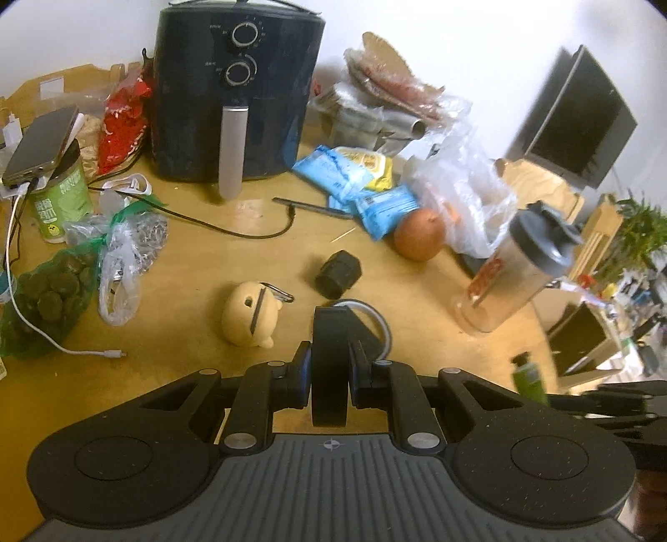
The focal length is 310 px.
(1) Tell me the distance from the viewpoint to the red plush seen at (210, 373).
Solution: red plush not visible
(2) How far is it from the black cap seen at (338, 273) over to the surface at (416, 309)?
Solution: 9.6 centimeters
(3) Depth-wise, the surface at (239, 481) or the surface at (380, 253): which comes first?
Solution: the surface at (239, 481)
